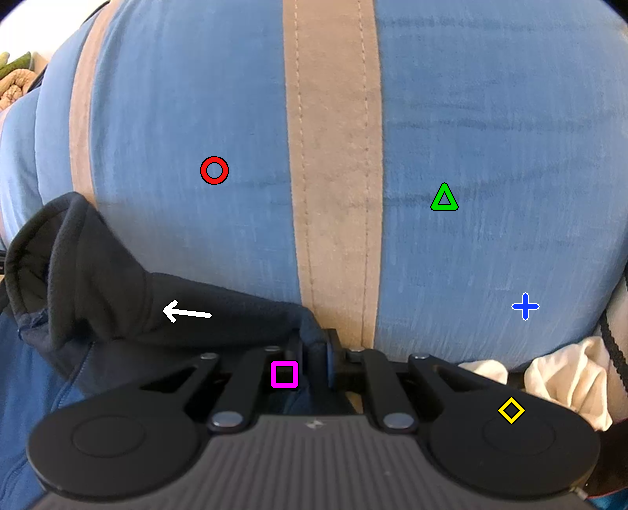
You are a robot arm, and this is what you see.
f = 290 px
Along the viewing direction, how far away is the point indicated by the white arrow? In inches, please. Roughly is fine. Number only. 6
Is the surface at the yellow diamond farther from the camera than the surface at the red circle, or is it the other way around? surface at the red circle
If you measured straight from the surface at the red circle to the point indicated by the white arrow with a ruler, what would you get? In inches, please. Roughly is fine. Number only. 3
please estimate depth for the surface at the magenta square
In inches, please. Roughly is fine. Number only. 4
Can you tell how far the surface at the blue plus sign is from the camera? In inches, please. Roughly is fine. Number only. 5
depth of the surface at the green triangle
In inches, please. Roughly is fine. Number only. 5
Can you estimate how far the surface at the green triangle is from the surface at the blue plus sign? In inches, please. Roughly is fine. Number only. 3
